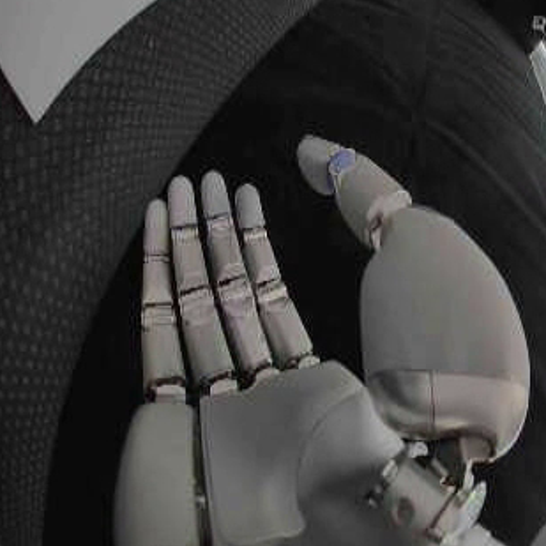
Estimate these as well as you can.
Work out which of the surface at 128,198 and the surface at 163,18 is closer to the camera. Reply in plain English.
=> The surface at 163,18 is closer to the camera.
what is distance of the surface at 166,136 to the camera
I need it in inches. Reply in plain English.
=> I'd say 8.1 inches.
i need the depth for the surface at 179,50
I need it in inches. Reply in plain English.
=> I'd estimate 6.2 inches.
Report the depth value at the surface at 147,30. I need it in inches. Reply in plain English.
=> Its depth is about 4.8 inches.
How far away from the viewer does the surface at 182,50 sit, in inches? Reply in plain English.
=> 6.4 inches or so.
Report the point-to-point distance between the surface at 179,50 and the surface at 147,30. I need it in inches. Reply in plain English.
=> Around 1.6 inches, point to point.
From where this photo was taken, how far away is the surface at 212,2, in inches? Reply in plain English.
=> Its depth is about 6.0 inches.
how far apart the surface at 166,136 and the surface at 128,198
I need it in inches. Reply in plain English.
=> Approximately 2.4 inches.
